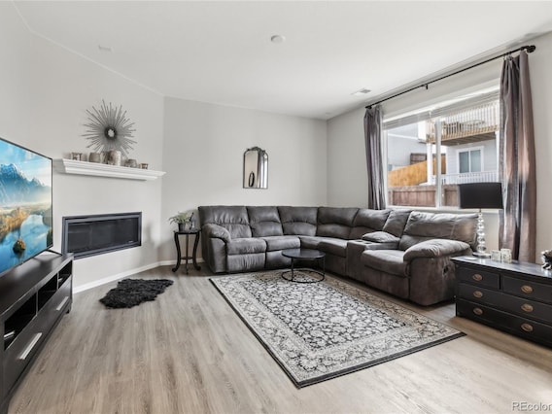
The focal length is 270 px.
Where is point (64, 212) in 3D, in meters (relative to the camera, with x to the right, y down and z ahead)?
(-2.37, 0.06, 2.95)

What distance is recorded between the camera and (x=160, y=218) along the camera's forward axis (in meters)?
4.34

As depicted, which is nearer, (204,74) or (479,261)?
(479,261)

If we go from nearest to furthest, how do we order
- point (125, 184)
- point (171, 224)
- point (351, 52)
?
point (351, 52), point (125, 184), point (171, 224)

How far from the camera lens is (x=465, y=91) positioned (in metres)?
3.46

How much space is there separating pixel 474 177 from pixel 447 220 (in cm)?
75

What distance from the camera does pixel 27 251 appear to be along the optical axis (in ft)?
6.41

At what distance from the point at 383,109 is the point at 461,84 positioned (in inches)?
47.5

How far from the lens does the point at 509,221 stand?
294cm

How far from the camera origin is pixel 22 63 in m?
2.44

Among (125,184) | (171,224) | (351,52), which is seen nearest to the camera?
(351,52)

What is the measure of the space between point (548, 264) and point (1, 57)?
4676 millimetres

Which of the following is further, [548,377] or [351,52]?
[351,52]

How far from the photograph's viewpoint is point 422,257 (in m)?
2.82

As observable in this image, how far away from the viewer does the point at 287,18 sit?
2.49 m

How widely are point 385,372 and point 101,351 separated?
193 cm

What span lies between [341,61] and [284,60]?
0.69 meters

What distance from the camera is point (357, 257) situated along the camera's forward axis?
3.56m

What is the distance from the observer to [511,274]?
7.57ft

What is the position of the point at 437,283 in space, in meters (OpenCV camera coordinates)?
(1.63, 0.77, 2.85)

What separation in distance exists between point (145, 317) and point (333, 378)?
68.5 inches

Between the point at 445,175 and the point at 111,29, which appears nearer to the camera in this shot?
the point at 111,29

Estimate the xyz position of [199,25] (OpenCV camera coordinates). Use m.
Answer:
(-0.73, -1.72, 2.56)
